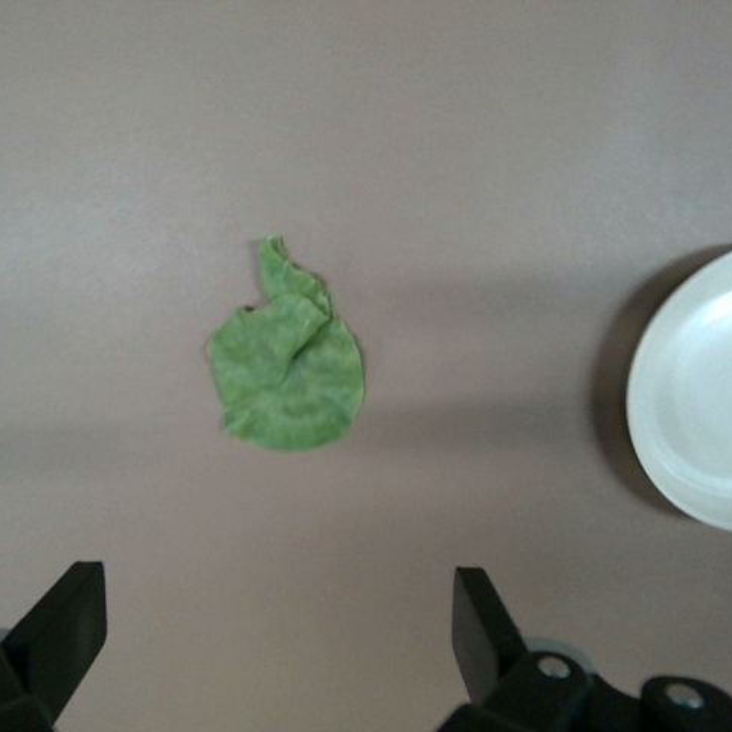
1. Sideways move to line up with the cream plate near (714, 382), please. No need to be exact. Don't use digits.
Two hundred eighty-one millimetres right
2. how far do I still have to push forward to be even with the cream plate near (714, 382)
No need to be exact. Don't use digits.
Two hundred forty-one millimetres
